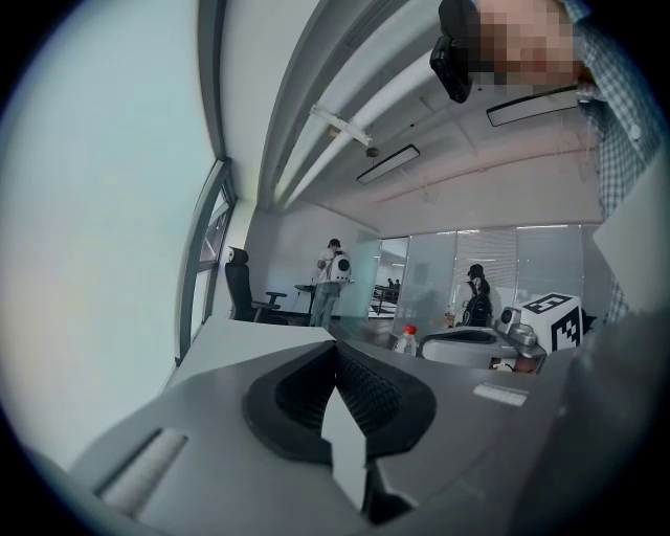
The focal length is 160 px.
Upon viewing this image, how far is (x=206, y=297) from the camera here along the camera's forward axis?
165.4 cm

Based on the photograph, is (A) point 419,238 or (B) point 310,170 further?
(A) point 419,238

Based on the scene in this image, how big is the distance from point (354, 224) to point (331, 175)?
1273 mm

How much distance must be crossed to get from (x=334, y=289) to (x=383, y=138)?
8.086ft

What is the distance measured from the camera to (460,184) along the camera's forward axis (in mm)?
2465

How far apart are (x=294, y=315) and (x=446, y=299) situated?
115.50 inches

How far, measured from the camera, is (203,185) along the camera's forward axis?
0.86m

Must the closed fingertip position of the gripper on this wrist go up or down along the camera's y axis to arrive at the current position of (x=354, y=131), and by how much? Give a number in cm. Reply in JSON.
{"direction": "up", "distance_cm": 88.1}

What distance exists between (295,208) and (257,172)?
197.9 cm

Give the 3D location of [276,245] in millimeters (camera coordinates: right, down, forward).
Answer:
(-1090, -388, 2900)

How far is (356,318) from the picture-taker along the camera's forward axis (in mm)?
3950

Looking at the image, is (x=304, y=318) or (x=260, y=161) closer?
(x=260, y=161)

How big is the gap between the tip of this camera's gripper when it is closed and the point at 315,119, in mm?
1159

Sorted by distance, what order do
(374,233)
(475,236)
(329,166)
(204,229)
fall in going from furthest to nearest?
(374,233) > (329,166) > (475,236) > (204,229)

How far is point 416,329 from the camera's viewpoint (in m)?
0.36

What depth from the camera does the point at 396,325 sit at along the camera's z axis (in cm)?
329.0

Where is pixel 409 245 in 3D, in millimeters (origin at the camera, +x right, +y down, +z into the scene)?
(1758, -472, 3451)

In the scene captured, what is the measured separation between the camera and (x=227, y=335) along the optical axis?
50.9 centimetres

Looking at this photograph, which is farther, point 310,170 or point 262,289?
point 262,289

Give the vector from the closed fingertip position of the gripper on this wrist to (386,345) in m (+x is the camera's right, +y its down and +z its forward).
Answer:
(0.951, 1.412, 2.512)

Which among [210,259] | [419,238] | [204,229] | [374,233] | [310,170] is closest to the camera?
[204,229]

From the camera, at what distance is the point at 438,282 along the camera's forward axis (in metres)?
2.71

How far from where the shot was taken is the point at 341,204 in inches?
142.11

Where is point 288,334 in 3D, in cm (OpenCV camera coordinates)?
(-21.2, 32.0, 68.5)

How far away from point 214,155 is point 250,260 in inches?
82.26

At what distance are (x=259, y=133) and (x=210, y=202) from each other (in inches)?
23.57

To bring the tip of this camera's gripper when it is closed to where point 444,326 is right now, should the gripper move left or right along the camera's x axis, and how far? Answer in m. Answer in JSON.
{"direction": "right", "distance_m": 1.900}
